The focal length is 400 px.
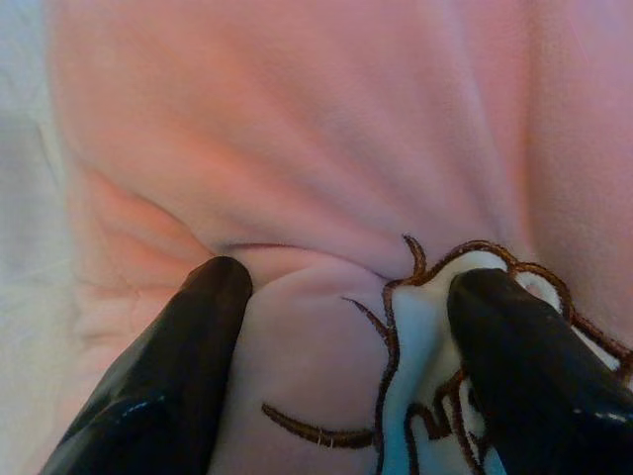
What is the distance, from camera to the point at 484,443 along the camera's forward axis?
0.274 ft

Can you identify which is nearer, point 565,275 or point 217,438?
point 217,438

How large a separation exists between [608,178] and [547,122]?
0.056 feet

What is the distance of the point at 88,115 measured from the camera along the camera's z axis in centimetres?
9.8

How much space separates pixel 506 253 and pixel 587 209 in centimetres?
1.9

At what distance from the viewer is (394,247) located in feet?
0.31

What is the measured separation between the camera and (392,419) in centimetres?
8.3

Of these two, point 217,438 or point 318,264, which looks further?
point 318,264

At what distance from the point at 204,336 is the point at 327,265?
33 mm

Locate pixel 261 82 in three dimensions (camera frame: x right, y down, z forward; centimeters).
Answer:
(-1.2, -3.2, 8.1)

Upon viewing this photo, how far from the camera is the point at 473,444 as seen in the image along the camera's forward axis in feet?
0.28

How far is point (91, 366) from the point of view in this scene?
121mm

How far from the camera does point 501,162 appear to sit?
3.63 inches

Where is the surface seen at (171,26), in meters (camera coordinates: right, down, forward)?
(-0.031, -0.044, 0.083)

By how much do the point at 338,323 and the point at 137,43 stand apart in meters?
0.07

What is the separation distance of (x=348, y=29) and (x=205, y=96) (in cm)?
3.2

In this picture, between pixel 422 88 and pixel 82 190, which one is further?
pixel 82 190

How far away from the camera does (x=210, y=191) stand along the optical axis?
3.52 inches

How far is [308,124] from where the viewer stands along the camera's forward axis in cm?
8.3

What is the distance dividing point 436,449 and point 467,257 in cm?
4.3

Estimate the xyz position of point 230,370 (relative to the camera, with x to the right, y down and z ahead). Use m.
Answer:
(-0.017, 0.025, 0.077)
